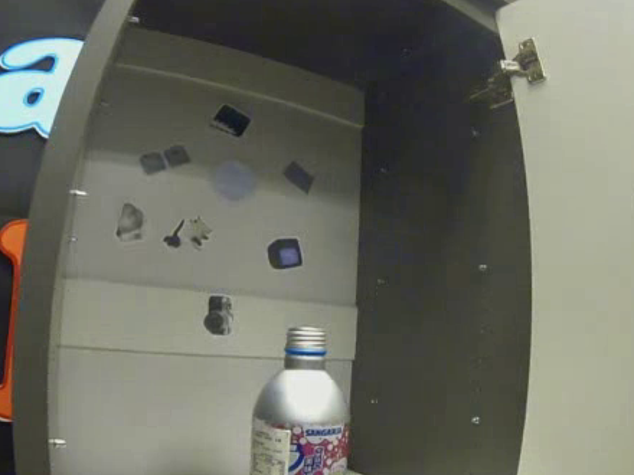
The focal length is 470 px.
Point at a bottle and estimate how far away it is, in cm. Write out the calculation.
Location: (298, 416)
Opposite edges: (251, 454), (346, 456)
Apparent size = √((346 - 251)² + (456 - 454)²) = 95 px
Physical size ≈ 5.8 cm
Distance from the camera = focal length × physical size / apparent size = 470 × 5.8 / 95 = 28.7 cm
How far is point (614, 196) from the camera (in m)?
0.29
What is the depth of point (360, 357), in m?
0.57
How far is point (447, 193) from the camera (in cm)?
46.8
